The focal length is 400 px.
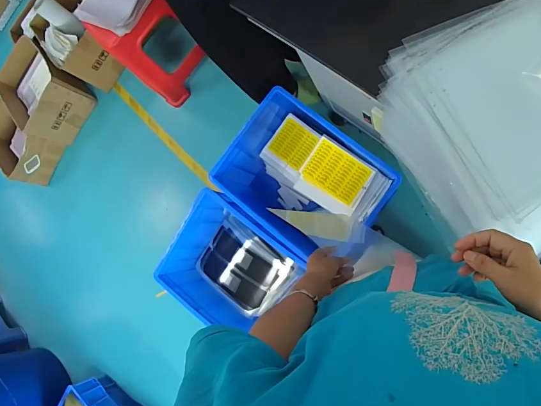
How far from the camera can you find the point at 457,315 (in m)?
0.301

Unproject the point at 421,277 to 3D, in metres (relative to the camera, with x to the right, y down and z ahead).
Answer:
(0.195, 0.101, 0.488)

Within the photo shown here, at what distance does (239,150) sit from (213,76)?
0.480 m

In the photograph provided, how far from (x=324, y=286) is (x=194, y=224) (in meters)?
0.733

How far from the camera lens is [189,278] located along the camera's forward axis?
53.97 inches

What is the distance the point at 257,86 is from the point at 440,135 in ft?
2.642

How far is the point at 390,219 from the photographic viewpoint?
1.428 meters

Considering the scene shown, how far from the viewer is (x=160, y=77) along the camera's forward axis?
1431 mm

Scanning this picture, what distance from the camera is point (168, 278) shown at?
4.219 ft

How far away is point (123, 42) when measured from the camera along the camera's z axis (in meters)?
1.190

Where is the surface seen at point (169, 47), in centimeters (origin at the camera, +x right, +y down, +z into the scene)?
(-49.0, -67.1, 164.5)

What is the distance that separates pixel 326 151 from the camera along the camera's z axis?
3.944ft

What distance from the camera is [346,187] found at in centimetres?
118.1

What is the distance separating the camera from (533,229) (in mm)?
445

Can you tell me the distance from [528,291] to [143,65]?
4.553ft

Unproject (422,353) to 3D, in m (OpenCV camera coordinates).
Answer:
(0.109, 0.116, 0.269)
